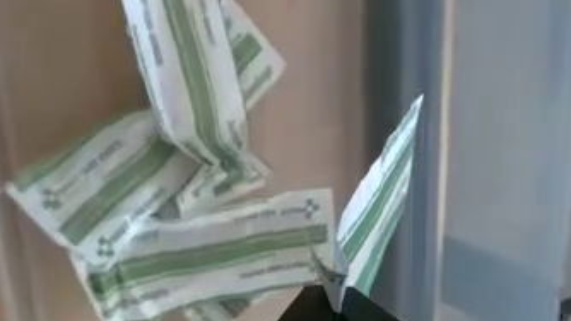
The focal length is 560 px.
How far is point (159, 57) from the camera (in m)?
0.154
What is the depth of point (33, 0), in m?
0.146
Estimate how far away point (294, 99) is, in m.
0.192
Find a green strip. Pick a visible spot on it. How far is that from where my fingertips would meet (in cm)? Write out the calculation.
Where the fingertips would meet: pixel (339, 305), depth ~ 10.9 cm
Green strip: pixel (188, 262), depth ~ 17.6 cm
Forward = object depth - fingertip depth = 17.6 - 10.9 = 6.7 cm
Right of the fingertips ~ -4.1 cm
Down from the fingertips ~ -0.3 cm
Straight-line distance = sqrt(forward**2 + right**2 + down**2) = sqrt(6.7**2 + (-4.1)**2 + (-0.3)**2) = 7.9 cm
